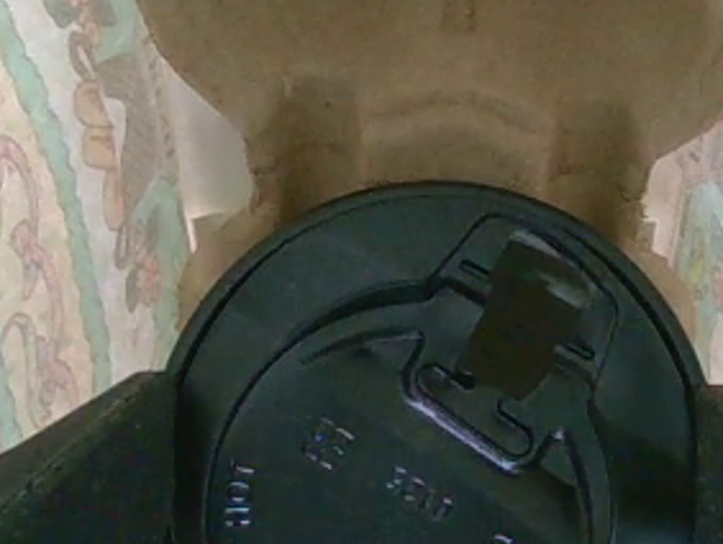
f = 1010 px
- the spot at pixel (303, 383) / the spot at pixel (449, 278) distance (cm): 2.5
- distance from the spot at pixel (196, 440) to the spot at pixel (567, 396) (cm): 5.2
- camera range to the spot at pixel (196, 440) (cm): 14.3
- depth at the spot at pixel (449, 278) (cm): 14.1
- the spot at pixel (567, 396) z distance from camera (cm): 13.8
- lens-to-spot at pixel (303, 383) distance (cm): 14.2
